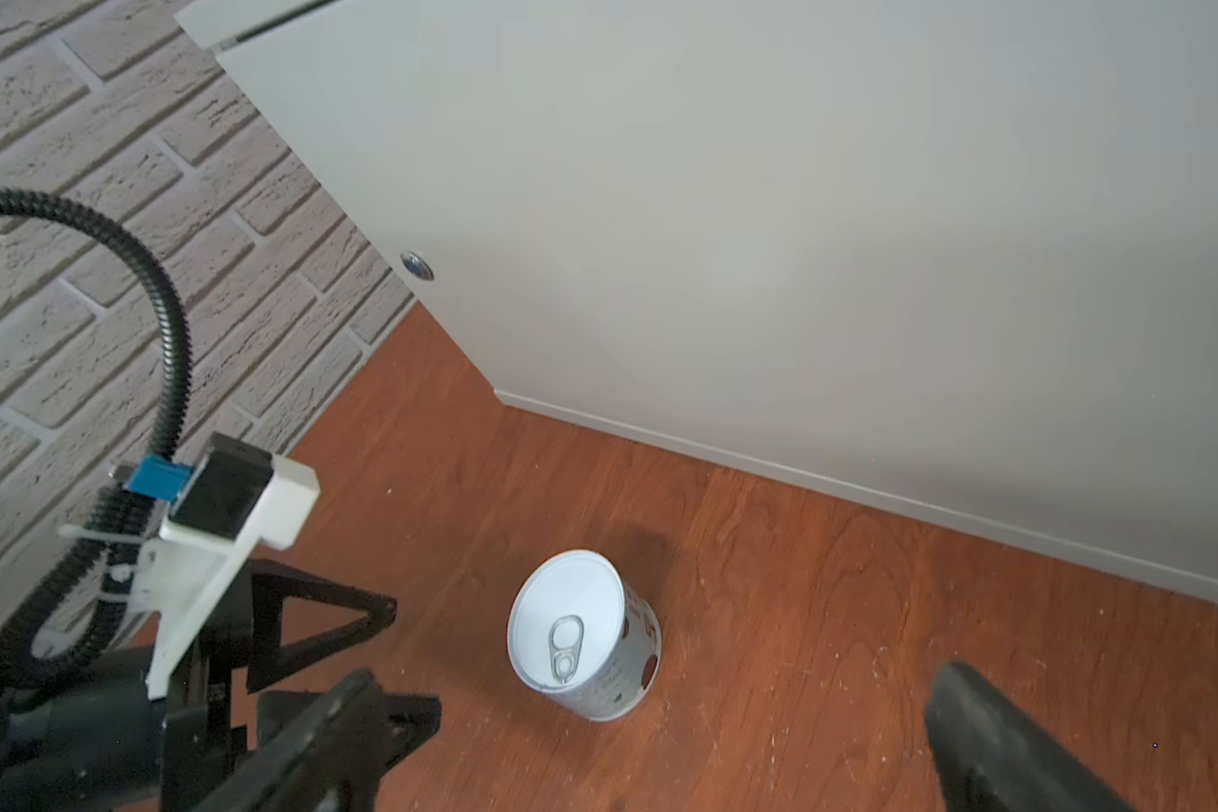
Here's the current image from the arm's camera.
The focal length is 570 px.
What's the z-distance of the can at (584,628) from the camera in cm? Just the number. 31.7
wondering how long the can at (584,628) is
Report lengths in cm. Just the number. 9.5
